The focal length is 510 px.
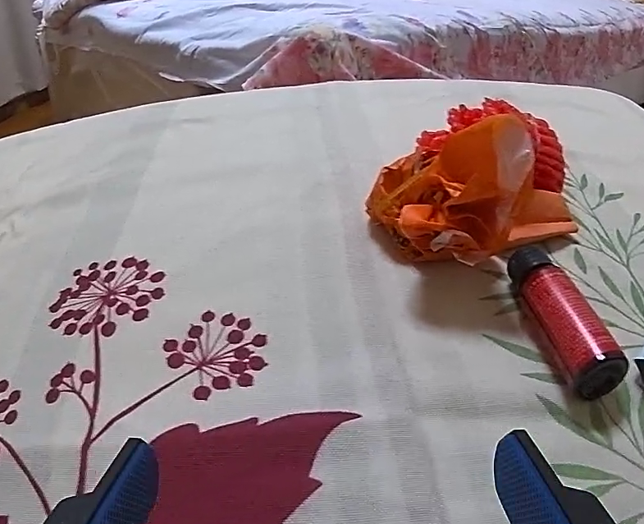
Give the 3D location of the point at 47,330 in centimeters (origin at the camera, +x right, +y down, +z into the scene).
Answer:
(-12.3, 2.8, 20.0)

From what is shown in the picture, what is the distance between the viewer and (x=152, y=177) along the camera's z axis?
0.301 metres

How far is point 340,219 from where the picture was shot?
0.256m

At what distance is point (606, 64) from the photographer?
3.757 feet

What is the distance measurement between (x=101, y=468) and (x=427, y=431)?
111 mm

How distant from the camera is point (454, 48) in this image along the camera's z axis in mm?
746

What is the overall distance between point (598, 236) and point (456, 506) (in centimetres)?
17.6

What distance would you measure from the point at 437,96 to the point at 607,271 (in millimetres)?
229

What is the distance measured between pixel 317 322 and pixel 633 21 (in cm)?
157.4

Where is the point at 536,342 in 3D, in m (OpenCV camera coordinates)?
(0.085, 0.031, 0.186)

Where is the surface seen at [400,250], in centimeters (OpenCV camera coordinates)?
(3.7, -0.6, 23.4)

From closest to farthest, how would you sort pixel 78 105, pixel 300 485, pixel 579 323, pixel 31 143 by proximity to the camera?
pixel 300 485, pixel 579 323, pixel 31 143, pixel 78 105

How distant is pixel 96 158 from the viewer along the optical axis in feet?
1.085

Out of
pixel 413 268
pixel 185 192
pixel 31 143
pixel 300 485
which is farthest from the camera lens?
pixel 31 143

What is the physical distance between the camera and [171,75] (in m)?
0.796

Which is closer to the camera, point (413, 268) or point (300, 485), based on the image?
point (300, 485)

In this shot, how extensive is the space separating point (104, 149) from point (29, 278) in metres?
0.146

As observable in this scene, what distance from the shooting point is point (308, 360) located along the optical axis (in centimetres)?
18.3

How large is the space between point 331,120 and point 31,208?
0.215 m

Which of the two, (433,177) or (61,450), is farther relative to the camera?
(433,177)

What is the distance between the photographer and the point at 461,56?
764 mm

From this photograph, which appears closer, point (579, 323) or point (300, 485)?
point (300, 485)

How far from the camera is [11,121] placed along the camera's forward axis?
7.399ft
